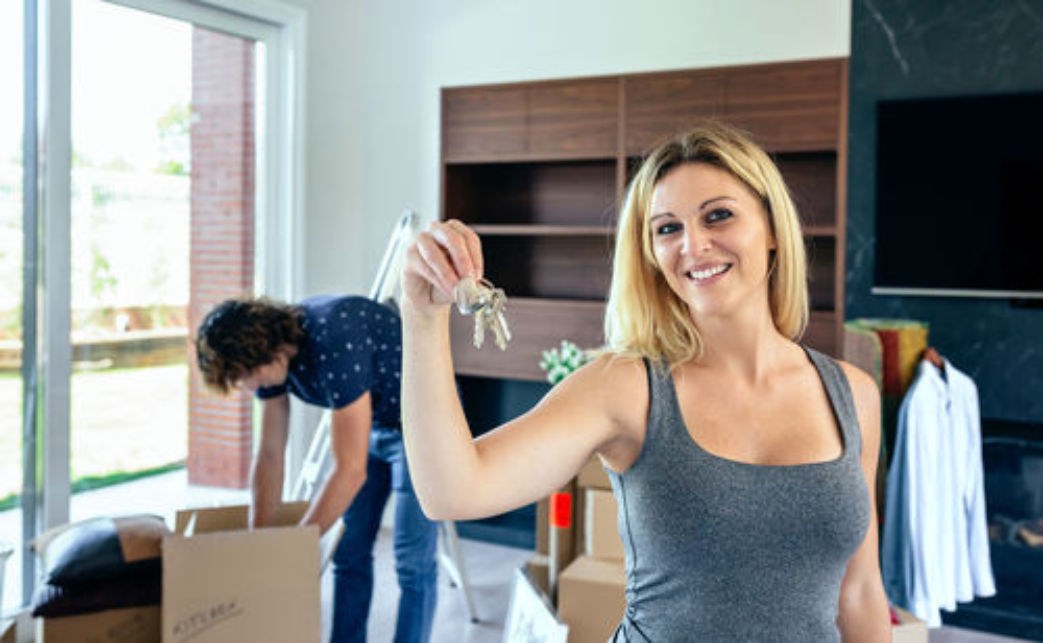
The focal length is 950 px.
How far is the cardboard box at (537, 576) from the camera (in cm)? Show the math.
Edge pixels: (545, 555), (547, 598)
Real size ≈ 11.4 cm
Size in pixels = √((547 − 545)² + (598 − 555)²) = 43 px
Distance from the camera = focal length × real size ÷ size in pixels = 950 × 11.4 ÷ 43 = 251.9 cm
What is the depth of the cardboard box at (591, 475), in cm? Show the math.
Edge pixels: (575, 481), (610, 481)
Real size ≈ 9.1 cm
Size in pixels = 610 − 575 = 35 px
Distance from the camera = focal length × real size ÷ size in pixels = 950 × 9.1 ÷ 35 = 247.0 cm
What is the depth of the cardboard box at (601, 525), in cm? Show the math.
Edge pixels: (601, 490), (604, 559)
Real size ≈ 18.0 cm
Size in pixels = √((604 − 601)² + (559 − 490)²) = 69 px
Distance from the camera = focal length × real size ÷ size in pixels = 950 × 18.0 ÷ 69 = 247.8 cm
